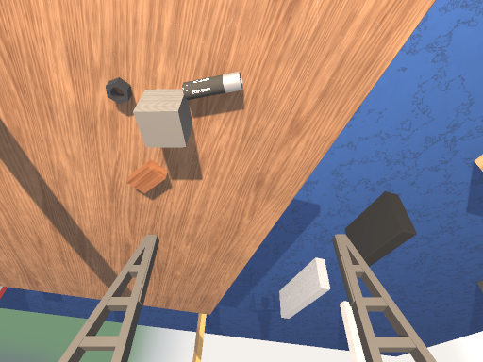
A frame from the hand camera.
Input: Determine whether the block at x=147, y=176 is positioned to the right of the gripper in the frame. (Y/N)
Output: N
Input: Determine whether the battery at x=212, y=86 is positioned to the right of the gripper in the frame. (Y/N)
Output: N
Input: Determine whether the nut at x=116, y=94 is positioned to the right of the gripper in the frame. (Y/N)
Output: N
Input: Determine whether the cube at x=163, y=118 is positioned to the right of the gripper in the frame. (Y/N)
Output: N
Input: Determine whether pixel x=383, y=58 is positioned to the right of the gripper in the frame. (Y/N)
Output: Y
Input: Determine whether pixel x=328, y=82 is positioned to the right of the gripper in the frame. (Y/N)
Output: Y
